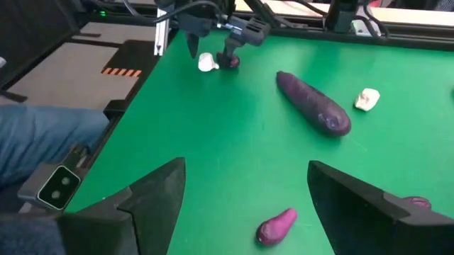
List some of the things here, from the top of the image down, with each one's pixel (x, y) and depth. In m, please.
- small purple eggplant: [328, 117], 0.321 m
- small purple eggplant: [272, 231], 0.239 m

